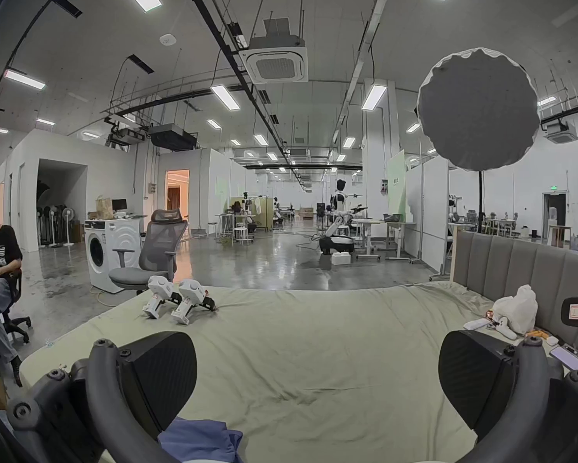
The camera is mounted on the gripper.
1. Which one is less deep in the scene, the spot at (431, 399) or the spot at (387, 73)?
The spot at (431, 399).
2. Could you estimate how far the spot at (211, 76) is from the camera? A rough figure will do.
5.2 m.
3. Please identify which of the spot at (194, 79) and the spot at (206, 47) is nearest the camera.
The spot at (206, 47).
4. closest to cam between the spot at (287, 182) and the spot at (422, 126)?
The spot at (422, 126).
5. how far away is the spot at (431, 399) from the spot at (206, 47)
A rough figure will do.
6.8 m.
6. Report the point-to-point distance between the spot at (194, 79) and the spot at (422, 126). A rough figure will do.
6.9 m.
